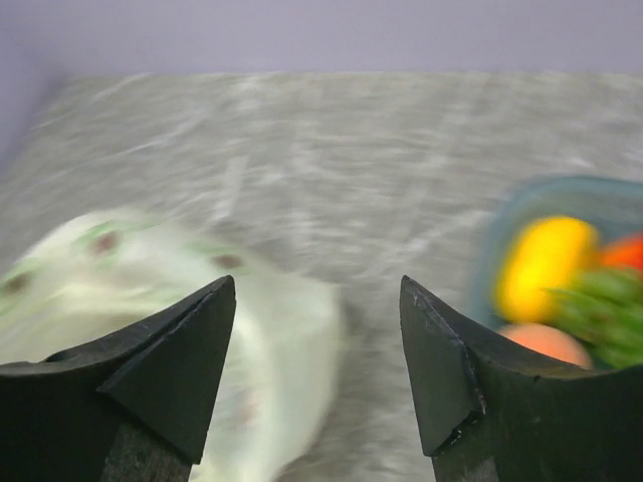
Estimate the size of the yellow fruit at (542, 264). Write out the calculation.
Actual size: about 11.6 cm
Endpoints: (502, 315), (578, 220)
Apparent size = sqrt((578 - 502)^2 + (315 - 220)^2) = 122 px
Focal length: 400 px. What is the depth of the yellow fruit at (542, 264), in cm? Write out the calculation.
Distance = focal length * actual size / apparent size = 400 * 11.6 / 122 = 38.0 cm
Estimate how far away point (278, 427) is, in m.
0.301
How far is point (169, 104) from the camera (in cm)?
66.4
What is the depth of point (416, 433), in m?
0.369
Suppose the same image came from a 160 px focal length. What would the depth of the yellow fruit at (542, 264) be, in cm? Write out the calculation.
Distance = focal length * actual size / apparent size = 160 * 11.6 / 122 = 15.2 cm
